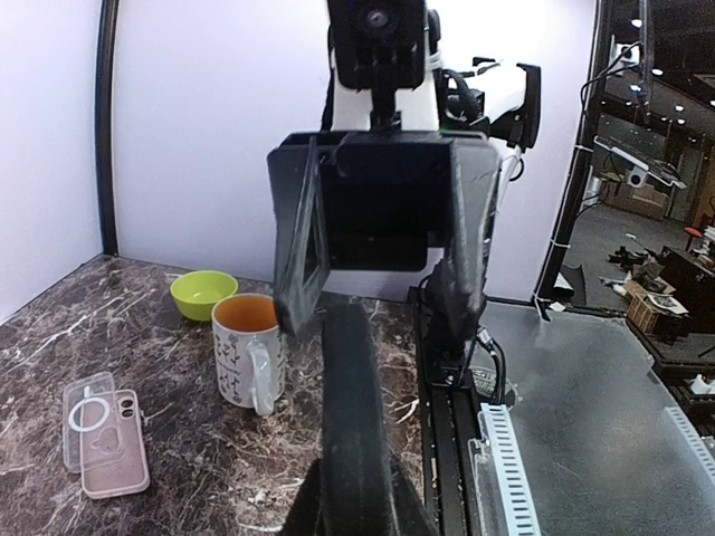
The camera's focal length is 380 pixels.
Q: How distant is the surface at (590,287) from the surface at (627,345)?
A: 2636 millimeters
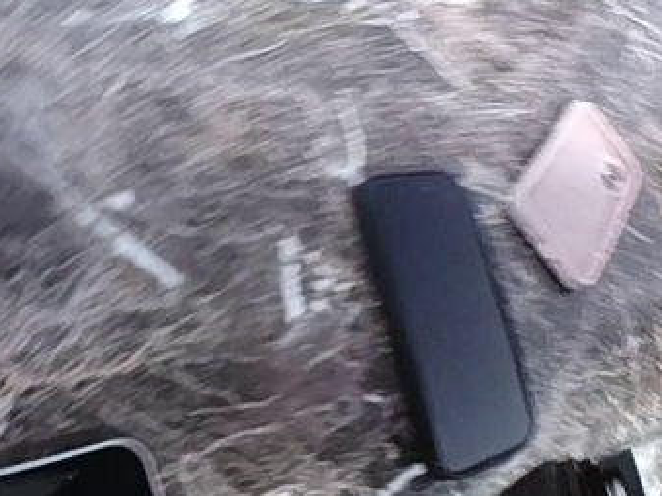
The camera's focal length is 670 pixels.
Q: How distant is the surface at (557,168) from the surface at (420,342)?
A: 192 millimeters
